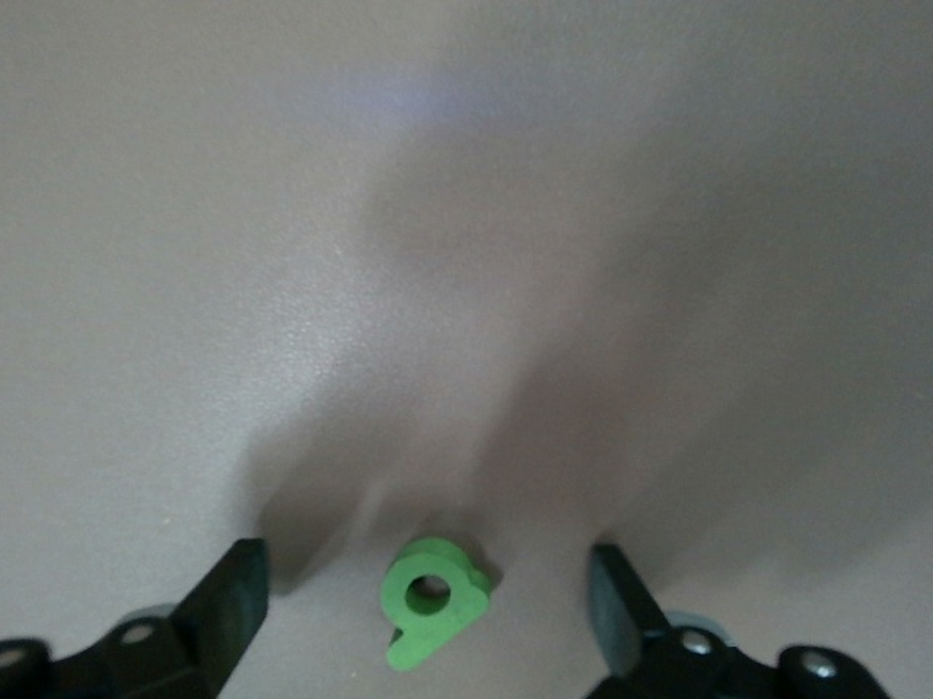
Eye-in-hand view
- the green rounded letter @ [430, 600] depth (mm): 145
